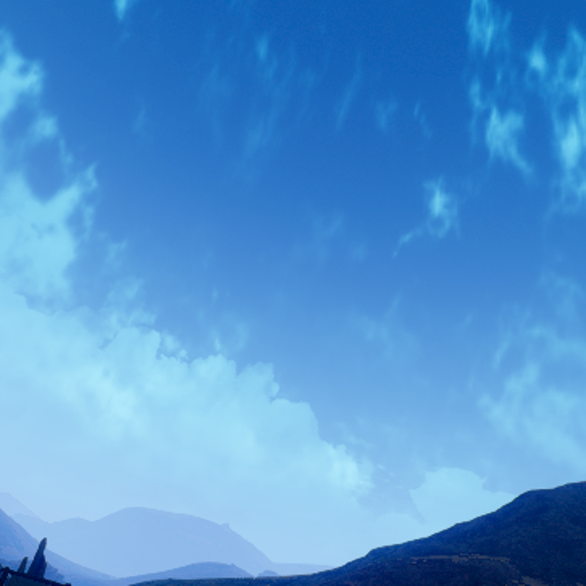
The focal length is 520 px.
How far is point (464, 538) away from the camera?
47126mm

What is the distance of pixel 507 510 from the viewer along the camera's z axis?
48587 mm

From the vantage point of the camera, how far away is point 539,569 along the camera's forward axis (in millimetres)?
37521

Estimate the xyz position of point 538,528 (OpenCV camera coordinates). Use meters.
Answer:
(20.52, 20.26, 43.97)

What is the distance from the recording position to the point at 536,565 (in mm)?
38180

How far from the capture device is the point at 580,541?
40690 mm

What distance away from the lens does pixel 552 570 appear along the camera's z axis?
37367mm

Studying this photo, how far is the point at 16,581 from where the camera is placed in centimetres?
1778

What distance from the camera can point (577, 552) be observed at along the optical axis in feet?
130

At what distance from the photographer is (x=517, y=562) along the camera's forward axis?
125ft
